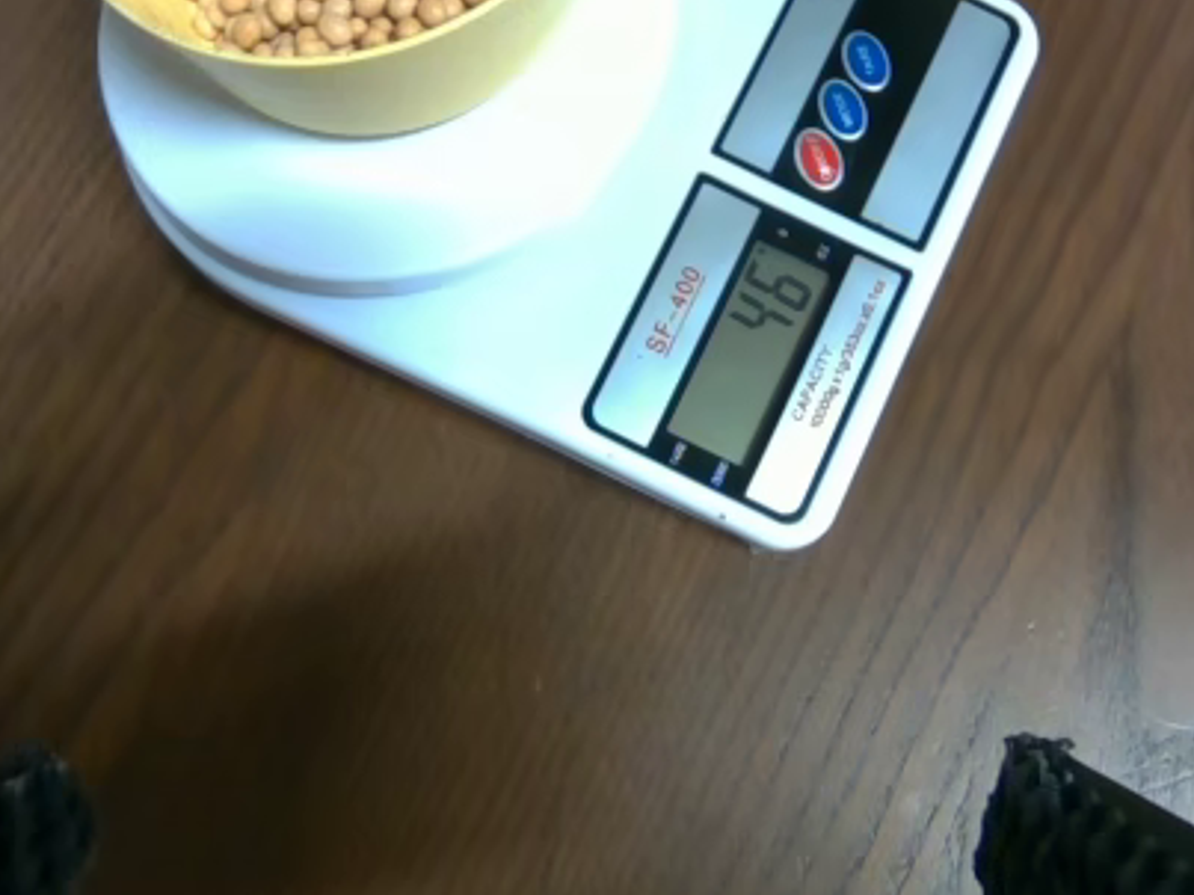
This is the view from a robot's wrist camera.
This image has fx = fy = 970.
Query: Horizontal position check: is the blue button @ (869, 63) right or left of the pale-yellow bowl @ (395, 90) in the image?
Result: Right
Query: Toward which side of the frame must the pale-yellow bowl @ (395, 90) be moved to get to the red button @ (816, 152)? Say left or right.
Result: Right
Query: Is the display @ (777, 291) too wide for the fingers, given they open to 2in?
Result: No
